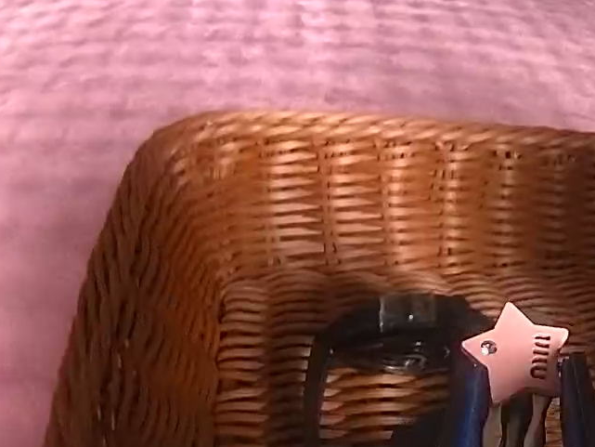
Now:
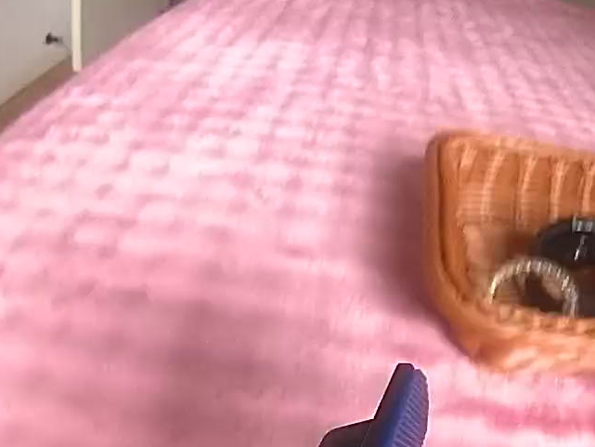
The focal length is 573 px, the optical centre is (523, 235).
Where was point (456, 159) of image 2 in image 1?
[199, 163]
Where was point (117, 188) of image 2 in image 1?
out of view
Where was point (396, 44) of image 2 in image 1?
out of view
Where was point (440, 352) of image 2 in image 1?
out of view
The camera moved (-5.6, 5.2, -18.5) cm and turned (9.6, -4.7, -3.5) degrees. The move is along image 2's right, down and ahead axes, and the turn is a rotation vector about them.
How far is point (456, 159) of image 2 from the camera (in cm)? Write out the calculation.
Same point in image 1: (199, 163)
Lens distortion: too large to triangulate
Estimated depth ≈ 37.8 cm
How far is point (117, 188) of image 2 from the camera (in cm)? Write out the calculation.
Same point in image 1: out of view, so can't triangulate
Estimated depth ≈ 32.3 cm
